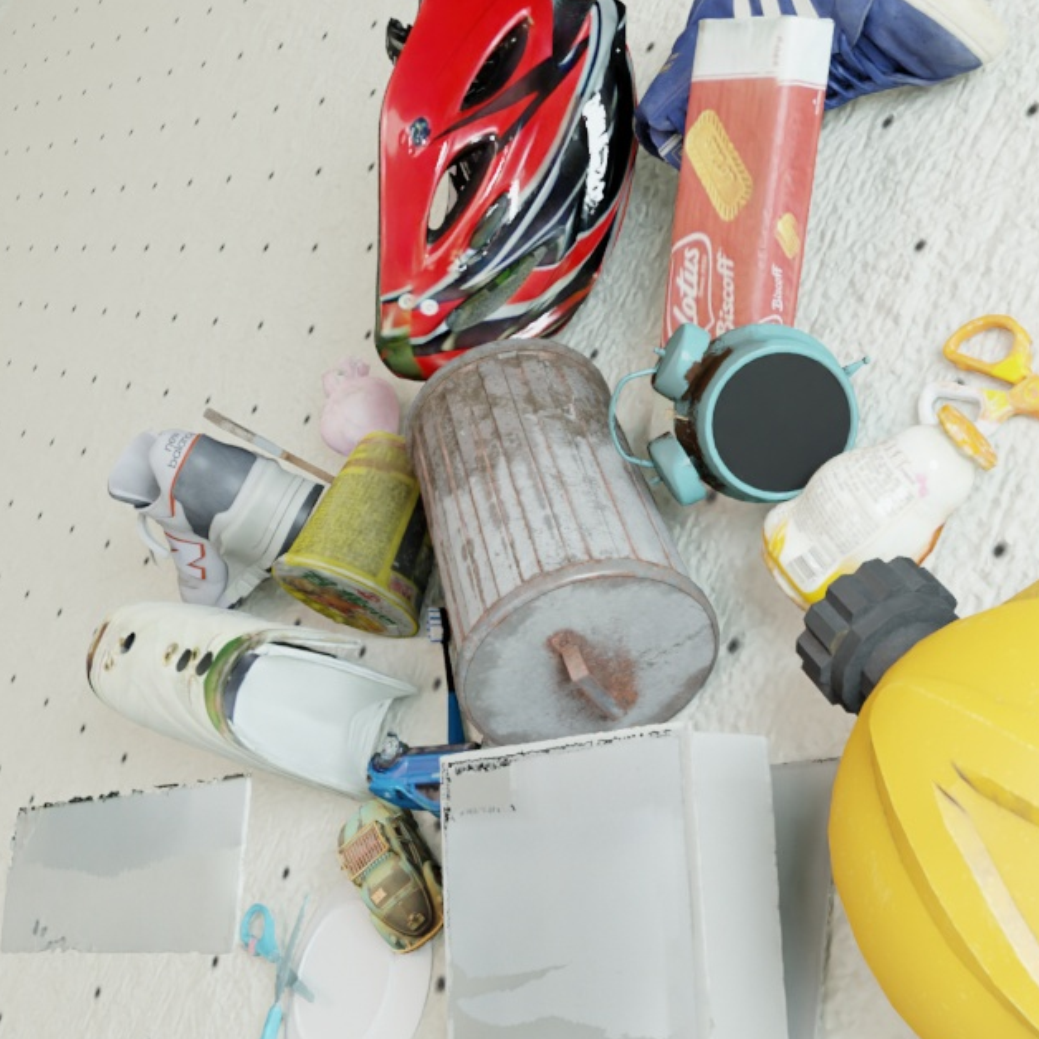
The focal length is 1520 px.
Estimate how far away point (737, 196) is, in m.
0.76
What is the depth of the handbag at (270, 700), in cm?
96.1
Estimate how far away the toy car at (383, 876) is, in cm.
86.1
